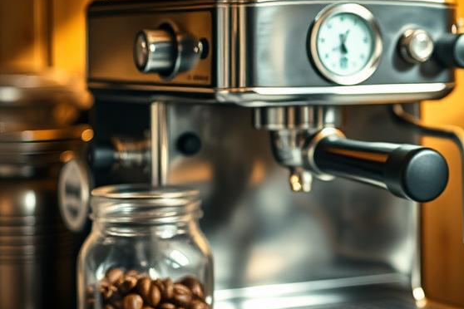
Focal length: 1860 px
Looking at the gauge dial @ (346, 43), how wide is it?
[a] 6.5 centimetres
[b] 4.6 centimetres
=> [b]
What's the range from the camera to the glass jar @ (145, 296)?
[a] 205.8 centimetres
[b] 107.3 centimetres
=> [b]
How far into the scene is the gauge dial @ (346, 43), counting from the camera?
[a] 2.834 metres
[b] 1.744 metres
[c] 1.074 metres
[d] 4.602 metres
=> [c]
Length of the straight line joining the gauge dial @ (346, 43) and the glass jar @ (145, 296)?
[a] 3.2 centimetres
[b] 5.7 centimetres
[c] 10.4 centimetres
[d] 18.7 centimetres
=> [d]
